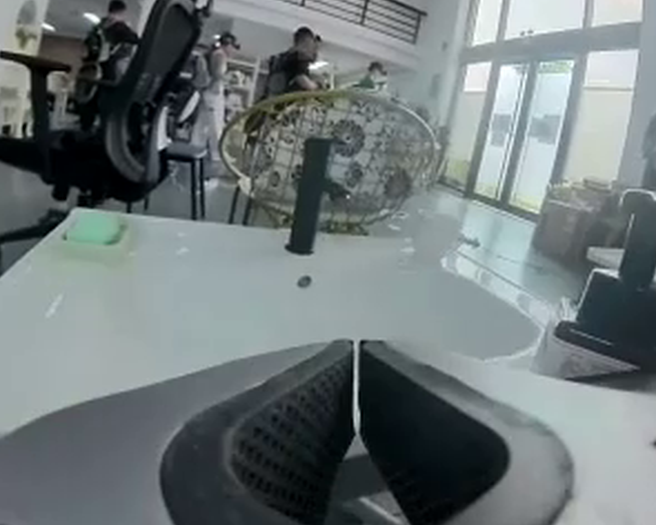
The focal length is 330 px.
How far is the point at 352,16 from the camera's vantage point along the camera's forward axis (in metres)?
4.90

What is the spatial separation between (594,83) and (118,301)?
15.791 ft

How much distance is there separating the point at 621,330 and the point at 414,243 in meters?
0.48

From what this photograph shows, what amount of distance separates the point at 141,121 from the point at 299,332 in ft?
3.38

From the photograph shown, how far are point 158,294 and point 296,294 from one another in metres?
0.15

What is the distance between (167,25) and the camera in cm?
80.0

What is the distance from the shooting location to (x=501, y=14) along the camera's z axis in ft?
12.87

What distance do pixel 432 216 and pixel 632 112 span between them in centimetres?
357.4

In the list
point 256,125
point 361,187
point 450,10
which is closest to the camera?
point 256,125

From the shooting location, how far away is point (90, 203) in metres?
1.11

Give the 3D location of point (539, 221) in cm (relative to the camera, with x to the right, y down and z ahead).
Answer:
(211.4, -33.1, 300.7)

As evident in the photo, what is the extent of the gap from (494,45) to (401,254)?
5.48m

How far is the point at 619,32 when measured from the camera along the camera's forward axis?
2.46 m

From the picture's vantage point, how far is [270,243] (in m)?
0.53

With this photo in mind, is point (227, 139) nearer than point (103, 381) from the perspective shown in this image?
No

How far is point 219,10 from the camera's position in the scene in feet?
13.71

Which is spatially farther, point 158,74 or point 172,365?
point 158,74

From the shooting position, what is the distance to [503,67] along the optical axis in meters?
4.11

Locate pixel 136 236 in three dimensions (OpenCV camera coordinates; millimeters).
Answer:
(-259, -25, 430)

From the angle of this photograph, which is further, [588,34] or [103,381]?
[588,34]

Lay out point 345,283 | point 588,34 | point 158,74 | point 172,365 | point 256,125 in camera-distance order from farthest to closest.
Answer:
point 588,34 → point 158,74 → point 256,125 → point 345,283 → point 172,365

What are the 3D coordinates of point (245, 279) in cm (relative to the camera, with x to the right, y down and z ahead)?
(-10.0, 2.2, 41.6)

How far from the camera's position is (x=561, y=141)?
3.49m
